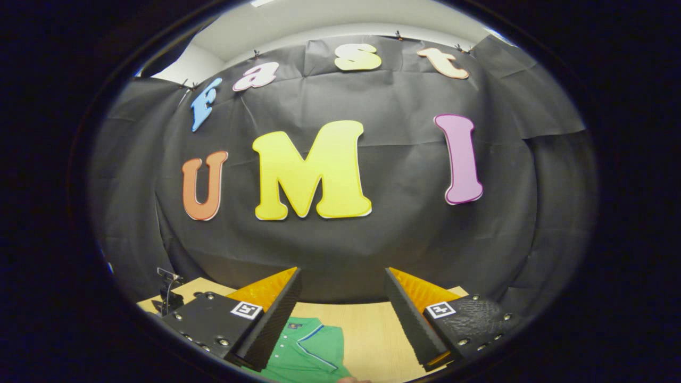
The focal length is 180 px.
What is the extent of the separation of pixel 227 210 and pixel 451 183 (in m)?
0.77

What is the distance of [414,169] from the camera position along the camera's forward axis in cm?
48.2

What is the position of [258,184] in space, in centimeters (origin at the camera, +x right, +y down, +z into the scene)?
(-27.8, -4.1, 52.4)

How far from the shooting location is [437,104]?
0.49 m

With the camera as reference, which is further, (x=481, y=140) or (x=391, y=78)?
(x=391, y=78)

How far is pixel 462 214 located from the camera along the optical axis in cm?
45.2

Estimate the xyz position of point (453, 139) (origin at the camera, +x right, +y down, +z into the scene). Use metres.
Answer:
(0.373, -0.212, 0.452)

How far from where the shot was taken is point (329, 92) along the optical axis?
556mm

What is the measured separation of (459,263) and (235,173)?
0.90m

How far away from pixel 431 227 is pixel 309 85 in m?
0.76

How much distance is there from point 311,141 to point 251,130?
0.920 feet

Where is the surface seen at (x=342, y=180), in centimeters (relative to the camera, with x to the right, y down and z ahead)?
(0.4, -5.0, 49.7)

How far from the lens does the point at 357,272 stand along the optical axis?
1.551ft

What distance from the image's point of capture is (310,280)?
0.48 meters

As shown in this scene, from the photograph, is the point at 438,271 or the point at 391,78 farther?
the point at 391,78

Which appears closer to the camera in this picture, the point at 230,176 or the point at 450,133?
the point at 450,133

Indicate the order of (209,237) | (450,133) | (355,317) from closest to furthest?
(355,317) → (450,133) → (209,237)

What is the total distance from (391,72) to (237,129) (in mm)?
722

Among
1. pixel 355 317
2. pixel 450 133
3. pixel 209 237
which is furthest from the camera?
pixel 209 237

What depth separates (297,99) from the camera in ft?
1.86

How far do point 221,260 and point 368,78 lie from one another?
1021 mm

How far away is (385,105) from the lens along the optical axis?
20.56 inches

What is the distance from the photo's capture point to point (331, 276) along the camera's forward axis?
18.76 inches
